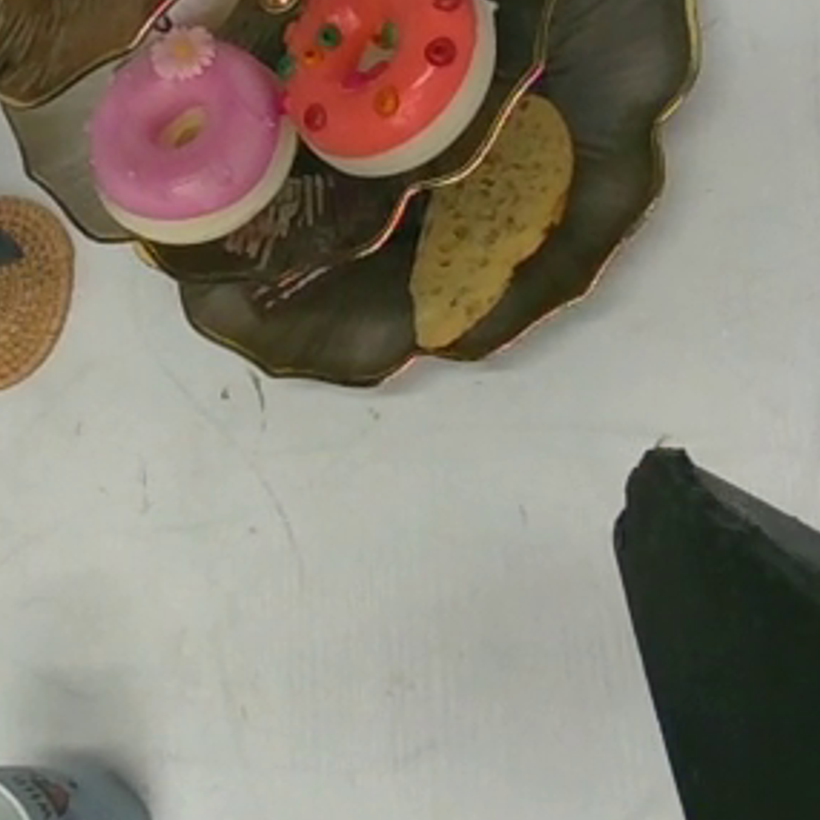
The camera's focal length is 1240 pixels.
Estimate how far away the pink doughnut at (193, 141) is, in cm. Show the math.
Actual size ≈ 6.6 cm
Opposite edges: (114, 215), (262, 67)
Apparent size = sqrt((262 - 114)^2 + (215 - 67)^2) = 209 px
Distance from the camera = focal length * actual size / apparent size = 1240 * 6.6 / 209 = 39.2 cm
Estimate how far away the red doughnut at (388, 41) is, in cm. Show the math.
Actual size ≈ 6.4 cm
Opposite edges: (285, 65), (491, 65)
Apparent size = 491 - 285 = 206 px
Distance from the camera = focal length * actual size / apparent size = 1240 * 6.4 / 206 = 38.5 cm
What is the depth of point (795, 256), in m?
0.439
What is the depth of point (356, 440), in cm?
50.5
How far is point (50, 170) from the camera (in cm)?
42.3
